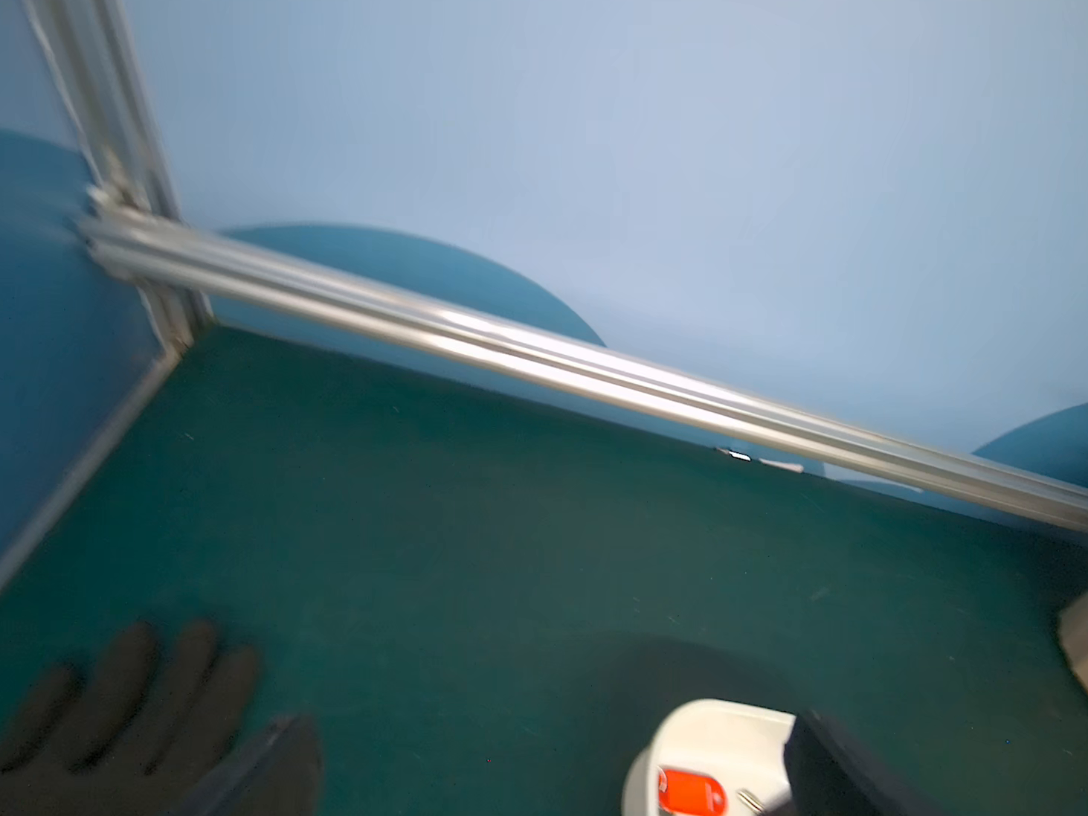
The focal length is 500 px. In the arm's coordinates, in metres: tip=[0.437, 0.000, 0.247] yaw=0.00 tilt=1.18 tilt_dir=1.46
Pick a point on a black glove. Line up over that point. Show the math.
Black glove: pixel (109, 727)
Going straight down, the gripper lands at: (436, 814)
Gap right in the picture: about -0.167 m
Gap up in the picture: about 0.029 m
Picture right, in the arm's axes = (cos(yaw), sin(yaw)) = (cos(0.00), sin(0.00)) = (1.000, 0.000)
Picture up, in the arm's axes = (-sin(yaw), cos(yaw)) = (0.000, 1.000)
Move = gap right * picture right + gap up * picture up = -0.167 * (1.000, 0.000) + 0.029 * (0.000, 1.000) = (-0.167, 0.029) m
New position = tip + move = (0.437, 0.000) + (-0.167, 0.029) = (0.270, 0.029) m
Length of the move = sqrt((-0.167)^2 + 0.029^2) = 0.169 m
Lined up before the move (within 0.02 m)? 0.169 >= 0.02, so no
